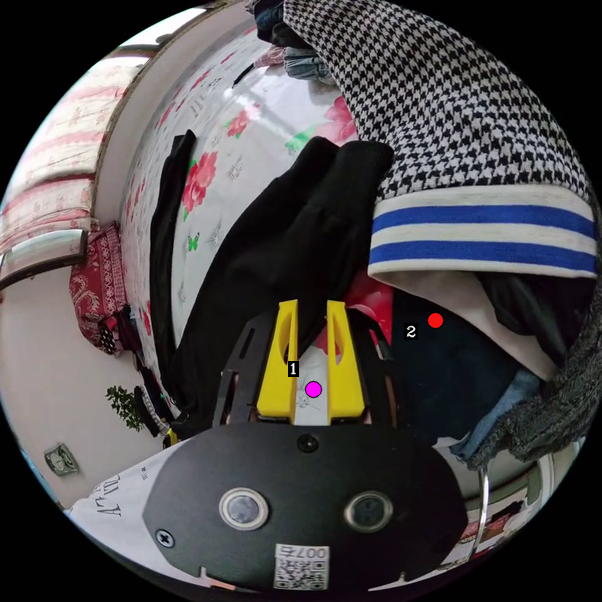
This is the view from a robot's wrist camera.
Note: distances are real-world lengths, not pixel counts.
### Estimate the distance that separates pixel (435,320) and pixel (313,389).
0.184 meters

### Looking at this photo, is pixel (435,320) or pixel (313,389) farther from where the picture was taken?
pixel (313,389)

